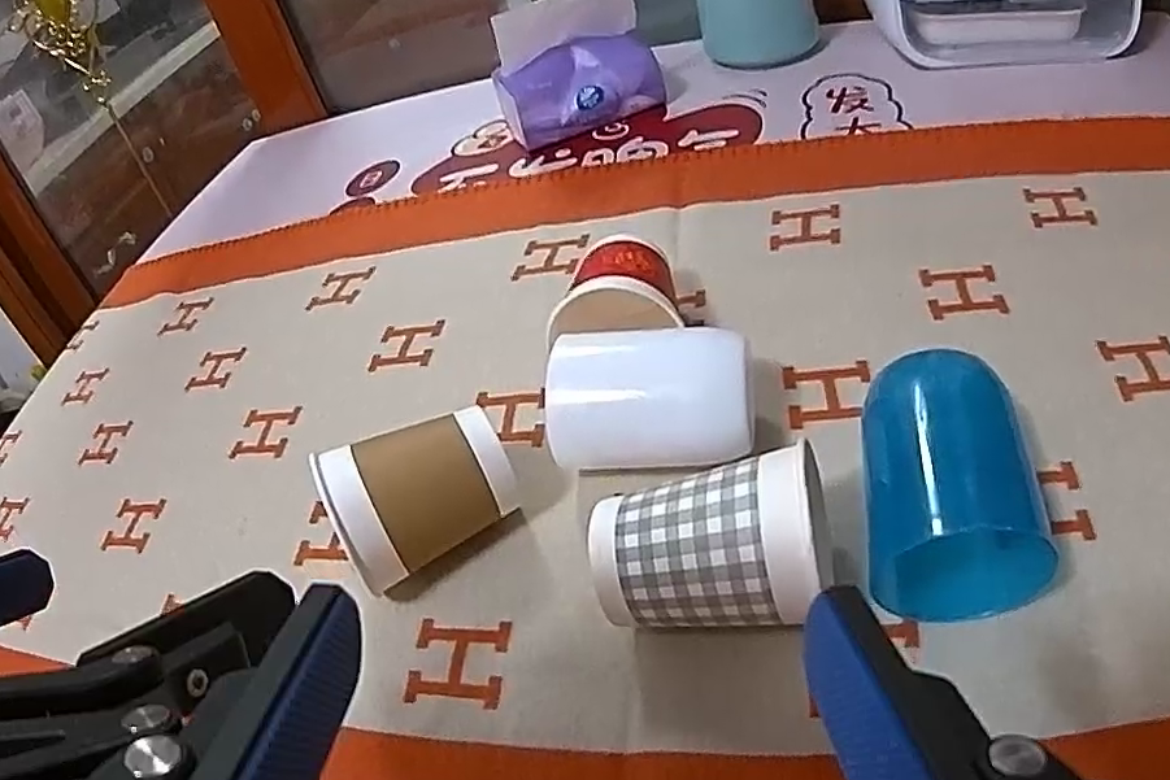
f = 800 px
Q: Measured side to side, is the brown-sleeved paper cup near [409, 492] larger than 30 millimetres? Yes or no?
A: Yes.
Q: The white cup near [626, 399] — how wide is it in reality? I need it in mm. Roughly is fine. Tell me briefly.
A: The white cup near [626, 399] is approximately 62 millimetres in width.
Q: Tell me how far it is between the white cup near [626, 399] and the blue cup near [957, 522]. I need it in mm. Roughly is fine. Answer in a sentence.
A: The 3D distance between the white cup near [626, 399] and the blue cup near [957, 522] comes to 155 millimetres.
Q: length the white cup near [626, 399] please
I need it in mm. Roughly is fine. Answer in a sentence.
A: The physical length of the white cup near [626, 399] comes to roughly 92 millimetres.
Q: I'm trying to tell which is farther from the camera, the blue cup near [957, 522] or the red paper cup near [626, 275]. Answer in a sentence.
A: For the blue cup near [957, 522] versus the red paper cup near [626, 275], the deeper object is the red paper cup.
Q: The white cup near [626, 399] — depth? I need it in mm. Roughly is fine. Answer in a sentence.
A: The range from the camera to the white cup near [626, 399] is 350 millimetres.
